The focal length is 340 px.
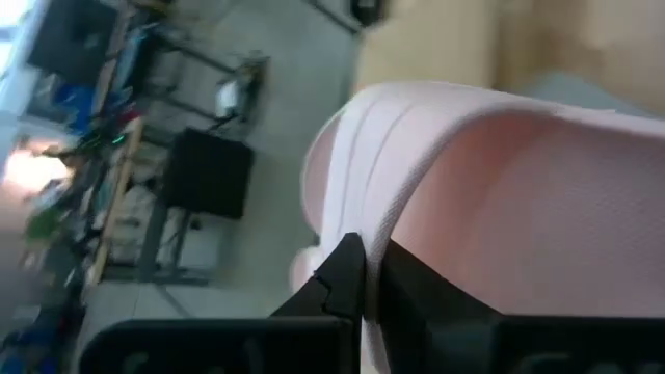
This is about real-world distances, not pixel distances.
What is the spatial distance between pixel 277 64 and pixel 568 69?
9.183 ft

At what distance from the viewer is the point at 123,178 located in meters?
2.46

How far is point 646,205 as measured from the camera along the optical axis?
122 millimetres

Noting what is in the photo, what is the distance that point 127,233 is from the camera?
258.7 centimetres

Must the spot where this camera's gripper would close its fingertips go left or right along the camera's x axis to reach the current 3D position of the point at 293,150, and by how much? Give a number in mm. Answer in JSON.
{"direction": "left", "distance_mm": 301}

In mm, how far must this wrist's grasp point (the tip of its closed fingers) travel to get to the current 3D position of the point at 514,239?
71

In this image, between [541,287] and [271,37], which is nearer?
[541,287]

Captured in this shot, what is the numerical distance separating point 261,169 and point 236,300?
3.203 ft

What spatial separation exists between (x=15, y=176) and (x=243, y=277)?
3.16 m

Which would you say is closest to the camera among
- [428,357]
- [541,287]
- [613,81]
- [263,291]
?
[428,357]

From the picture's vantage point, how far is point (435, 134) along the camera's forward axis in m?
0.08

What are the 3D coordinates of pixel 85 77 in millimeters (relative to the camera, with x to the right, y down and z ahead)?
(-1769, -798, 2358)

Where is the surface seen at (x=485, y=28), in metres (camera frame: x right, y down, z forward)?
(0.151, -0.163, 0.337)

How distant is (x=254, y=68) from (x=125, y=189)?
1.47 meters

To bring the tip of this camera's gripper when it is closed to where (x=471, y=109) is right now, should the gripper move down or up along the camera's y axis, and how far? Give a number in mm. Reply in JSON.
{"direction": "up", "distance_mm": 39}

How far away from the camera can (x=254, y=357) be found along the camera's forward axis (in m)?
0.04

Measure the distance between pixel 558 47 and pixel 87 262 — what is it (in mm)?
2983

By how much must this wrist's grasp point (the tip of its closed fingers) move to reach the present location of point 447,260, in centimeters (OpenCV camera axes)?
(3.8, 1.1, 3.6)

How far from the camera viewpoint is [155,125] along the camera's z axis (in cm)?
271.0

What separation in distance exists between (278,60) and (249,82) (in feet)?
1.20

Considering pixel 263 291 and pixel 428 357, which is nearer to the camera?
pixel 428 357

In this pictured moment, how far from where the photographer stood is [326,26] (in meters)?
2.42

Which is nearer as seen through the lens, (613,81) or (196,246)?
(613,81)

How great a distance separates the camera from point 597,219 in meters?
0.13

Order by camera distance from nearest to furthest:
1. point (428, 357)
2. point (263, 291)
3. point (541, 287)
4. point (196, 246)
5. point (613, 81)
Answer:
point (428, 357), point (541, 287), point (613, 81), point (263, 291), point (196, 246)

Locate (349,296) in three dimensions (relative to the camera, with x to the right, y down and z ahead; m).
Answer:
(0.003, 0.021, 0.066)

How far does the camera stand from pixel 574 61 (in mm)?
308
